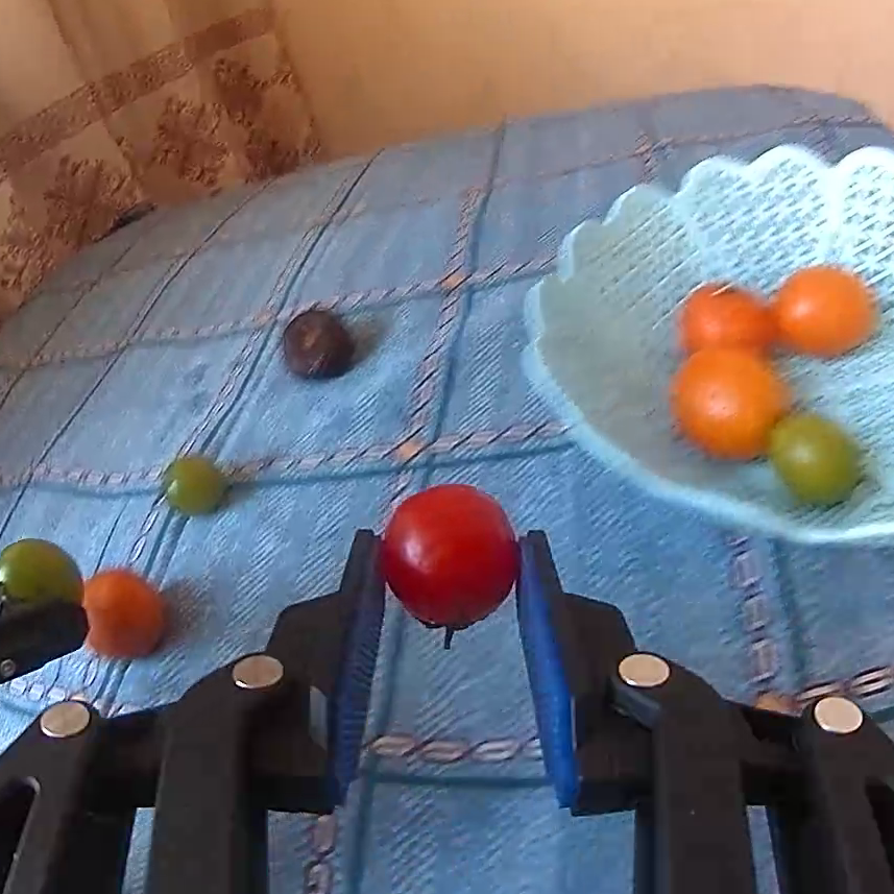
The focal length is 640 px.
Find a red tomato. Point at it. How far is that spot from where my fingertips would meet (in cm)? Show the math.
Where the fingertips would meet: at (449, 568), depth ≈ 12.9 cm
Red tomato: at (449, 544), depth ≈ 11.7 cm
Forward = object depth - fingertip depth = 11.7 - 12.9 = -1.2 cm
Right of the fingertips ≈ 0.0 cm
Down from the fingertips ≈ -0.8 cm
Distance = √(forward² + right² + down²) = √((-1.2)² + 0.0² + (-0.8)²) = 1.4 cm
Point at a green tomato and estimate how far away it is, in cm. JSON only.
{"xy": [31, 572], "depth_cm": 17.3}
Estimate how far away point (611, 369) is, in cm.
22.9
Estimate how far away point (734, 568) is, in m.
0.18
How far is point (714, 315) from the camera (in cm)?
22.5
